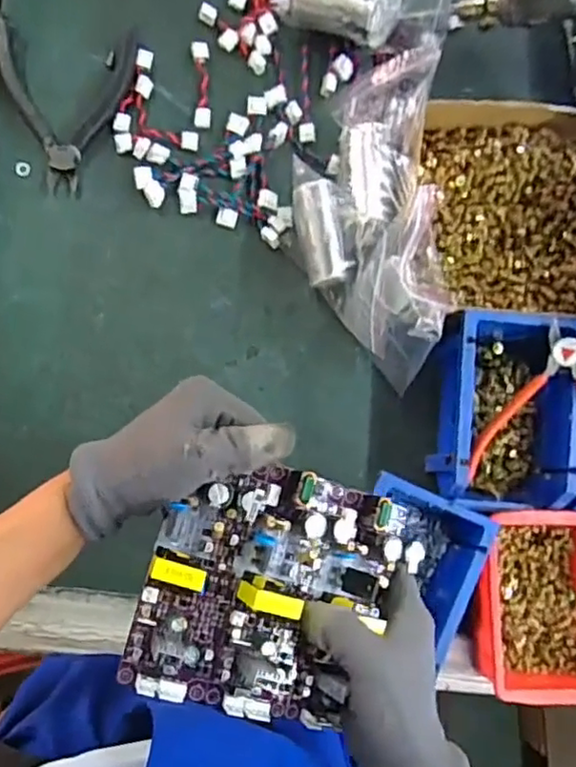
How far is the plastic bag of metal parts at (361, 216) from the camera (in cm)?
49.8
